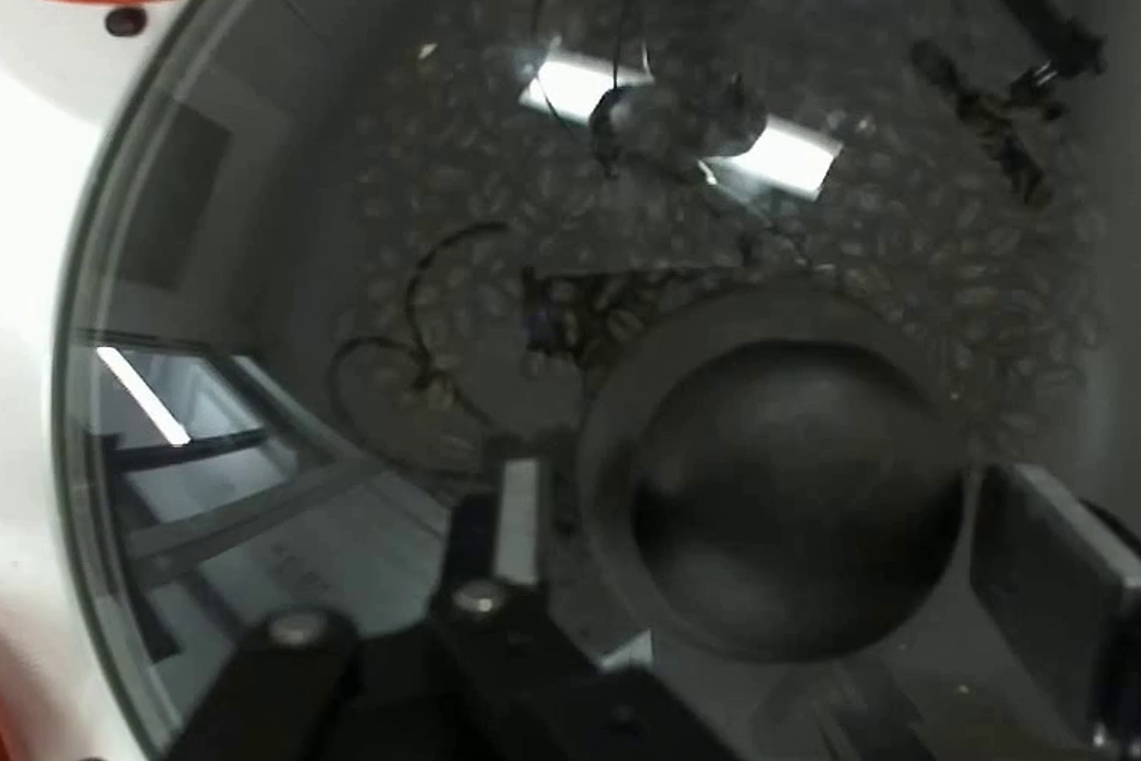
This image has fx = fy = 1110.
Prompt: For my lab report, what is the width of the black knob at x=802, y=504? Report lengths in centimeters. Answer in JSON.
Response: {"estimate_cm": 4.6}

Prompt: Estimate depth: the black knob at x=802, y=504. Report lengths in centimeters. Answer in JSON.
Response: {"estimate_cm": 15.8}

